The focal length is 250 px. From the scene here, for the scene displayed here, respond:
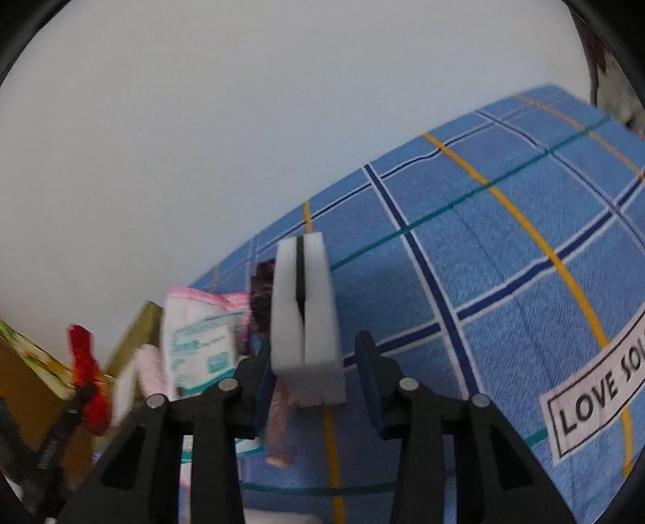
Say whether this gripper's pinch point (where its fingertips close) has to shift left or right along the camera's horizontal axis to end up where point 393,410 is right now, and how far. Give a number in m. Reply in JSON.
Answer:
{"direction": "right", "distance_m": 0.024}

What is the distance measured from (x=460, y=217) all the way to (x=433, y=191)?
3.7cm

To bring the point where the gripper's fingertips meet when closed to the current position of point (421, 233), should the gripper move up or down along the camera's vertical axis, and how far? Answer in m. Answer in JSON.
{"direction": "up", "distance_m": 0.064}

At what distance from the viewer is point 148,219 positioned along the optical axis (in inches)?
10.69

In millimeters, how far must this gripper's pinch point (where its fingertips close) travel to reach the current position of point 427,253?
86

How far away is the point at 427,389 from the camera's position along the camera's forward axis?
0.229ft

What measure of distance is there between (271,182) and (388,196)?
0.132m

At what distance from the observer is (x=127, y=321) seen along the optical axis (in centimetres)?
45.0

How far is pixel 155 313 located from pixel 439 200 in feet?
1.222

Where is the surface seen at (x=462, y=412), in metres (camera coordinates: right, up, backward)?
(0.049, -0.046, -0.062)

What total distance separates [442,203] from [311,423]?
0.558ft

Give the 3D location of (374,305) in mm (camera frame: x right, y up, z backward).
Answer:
(36, -19, -148)

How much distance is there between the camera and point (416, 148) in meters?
0.211

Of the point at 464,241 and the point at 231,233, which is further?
the point at 231,233

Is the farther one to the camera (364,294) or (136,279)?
(136,279)

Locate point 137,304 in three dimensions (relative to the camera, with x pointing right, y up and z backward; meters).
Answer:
(-0.361, -0.060, -0.403)

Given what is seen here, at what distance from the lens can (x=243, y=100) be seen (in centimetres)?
18.6

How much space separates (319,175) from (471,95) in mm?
205

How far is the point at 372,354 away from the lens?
0.092 meters

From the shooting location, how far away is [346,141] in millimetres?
227

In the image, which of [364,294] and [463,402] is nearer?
[463,402]

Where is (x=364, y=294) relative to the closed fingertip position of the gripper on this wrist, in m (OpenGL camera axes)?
(0.030, 0.023, -0.028)

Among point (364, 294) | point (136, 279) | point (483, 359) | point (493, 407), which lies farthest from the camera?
point (136, 279)

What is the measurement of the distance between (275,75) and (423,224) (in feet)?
0.613

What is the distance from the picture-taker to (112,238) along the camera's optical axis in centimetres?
28.2

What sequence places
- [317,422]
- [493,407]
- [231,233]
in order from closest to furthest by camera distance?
[493,407], [317,422], [231,233]

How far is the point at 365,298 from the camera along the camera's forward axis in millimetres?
155
